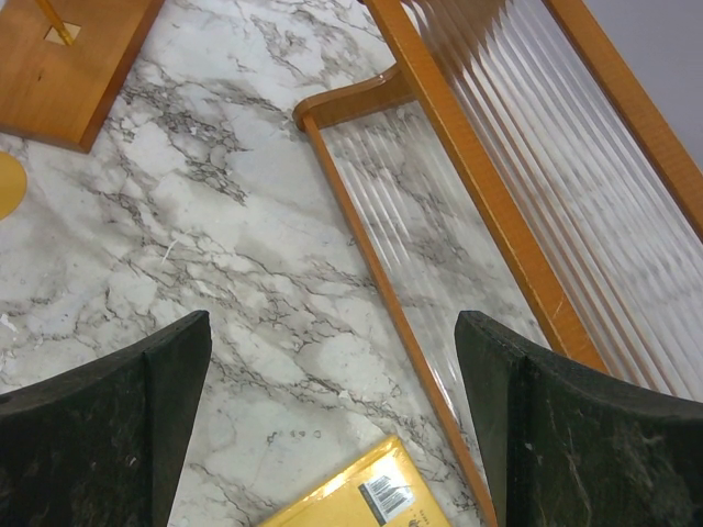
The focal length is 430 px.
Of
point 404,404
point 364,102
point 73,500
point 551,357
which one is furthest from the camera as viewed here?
point 364,102

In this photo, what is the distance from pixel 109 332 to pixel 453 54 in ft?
1.271

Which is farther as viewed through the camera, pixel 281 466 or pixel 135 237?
pixel 135 237

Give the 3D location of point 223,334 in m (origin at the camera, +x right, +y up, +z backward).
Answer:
(-0.107, -0.057, -0.357)

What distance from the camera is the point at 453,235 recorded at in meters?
0.408

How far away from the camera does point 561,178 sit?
0.441m

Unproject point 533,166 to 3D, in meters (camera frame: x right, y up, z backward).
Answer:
(0.184, 0.102, -0.442)

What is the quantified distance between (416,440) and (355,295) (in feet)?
0.425

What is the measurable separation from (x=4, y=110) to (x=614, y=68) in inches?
18.95

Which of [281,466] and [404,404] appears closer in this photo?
[281,466]

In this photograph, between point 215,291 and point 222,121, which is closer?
point 215,291

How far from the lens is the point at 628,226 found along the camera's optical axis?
0.433 m

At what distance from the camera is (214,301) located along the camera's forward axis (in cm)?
36.4

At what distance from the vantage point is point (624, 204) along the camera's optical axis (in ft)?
1.443

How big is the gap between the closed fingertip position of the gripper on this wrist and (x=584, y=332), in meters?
0.150

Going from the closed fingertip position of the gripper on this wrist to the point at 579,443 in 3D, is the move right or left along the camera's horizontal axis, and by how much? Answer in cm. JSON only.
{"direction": "right", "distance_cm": 4.5}

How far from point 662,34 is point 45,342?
0.628m

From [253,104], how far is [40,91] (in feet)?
0.607

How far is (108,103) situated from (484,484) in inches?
18.09

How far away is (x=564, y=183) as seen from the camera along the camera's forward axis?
1.443ft

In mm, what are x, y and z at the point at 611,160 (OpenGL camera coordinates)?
(273, 111, -453)

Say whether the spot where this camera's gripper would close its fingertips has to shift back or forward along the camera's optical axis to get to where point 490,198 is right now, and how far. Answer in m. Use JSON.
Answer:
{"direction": "forward", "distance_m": 0.092}

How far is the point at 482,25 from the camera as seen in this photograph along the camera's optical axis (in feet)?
1.240

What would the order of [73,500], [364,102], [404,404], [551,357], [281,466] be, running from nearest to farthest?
[73,500] < [551,357] < [281,466] < [404,404] < [364,102]

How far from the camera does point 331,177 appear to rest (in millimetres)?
386

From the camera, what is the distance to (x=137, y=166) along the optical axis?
1.284 ft

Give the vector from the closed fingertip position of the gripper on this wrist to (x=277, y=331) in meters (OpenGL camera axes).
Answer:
(-0.057, -0.037, -0.214)
